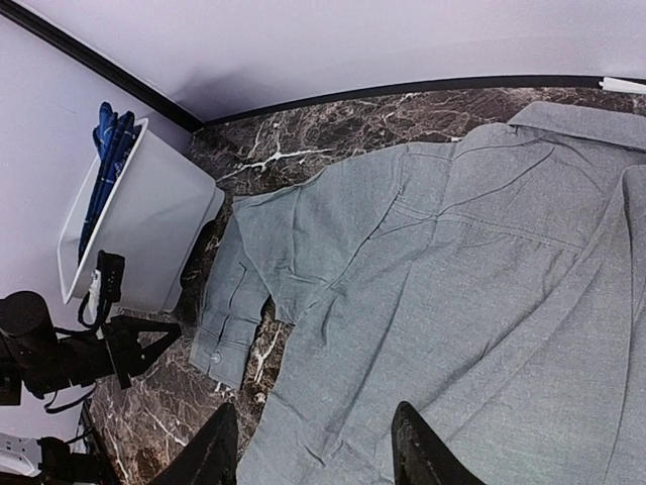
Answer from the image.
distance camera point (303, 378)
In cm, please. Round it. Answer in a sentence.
Seen from the camera, point (303, 378) lies at a depth of 30 centimeters.
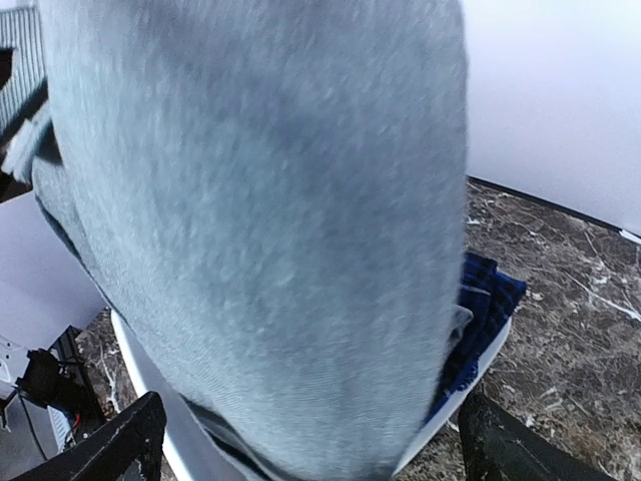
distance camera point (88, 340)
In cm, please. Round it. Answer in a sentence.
Seen from the camera, point (88, 340) lies at a depth of 58 centimeters.
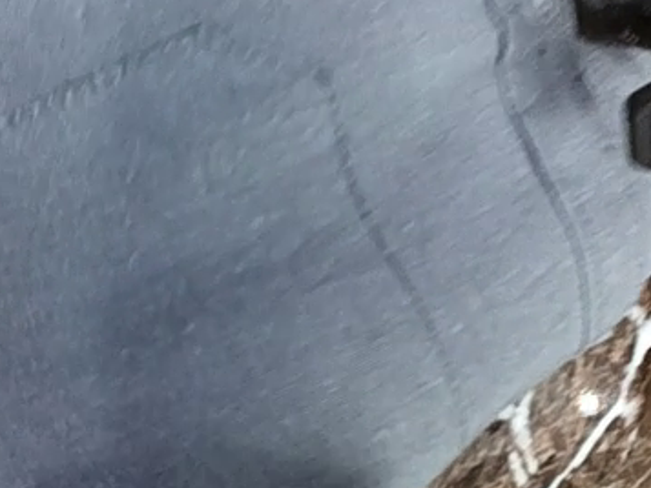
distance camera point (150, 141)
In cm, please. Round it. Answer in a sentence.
Seen from the camera, point (150, 141) lies at a depth of 9 centimeters.
